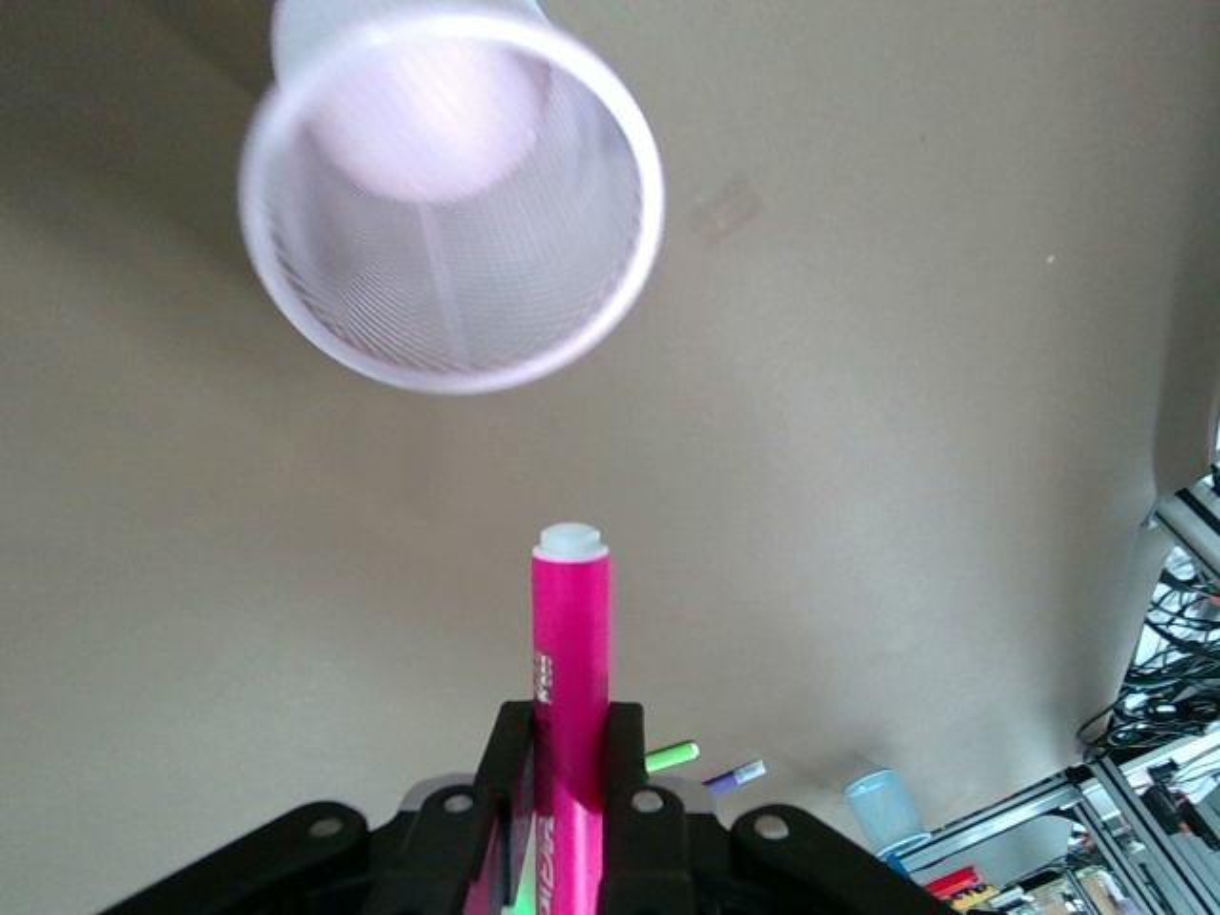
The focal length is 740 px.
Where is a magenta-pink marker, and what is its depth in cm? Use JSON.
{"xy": [567, 649], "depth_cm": 13.9}
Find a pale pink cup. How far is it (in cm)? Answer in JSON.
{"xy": [452, 210], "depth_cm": 24.5}
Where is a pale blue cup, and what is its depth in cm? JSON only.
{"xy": [881, 809], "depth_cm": 114.0}
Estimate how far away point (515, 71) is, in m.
0.225
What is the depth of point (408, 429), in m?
0.327
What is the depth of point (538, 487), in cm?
38.2
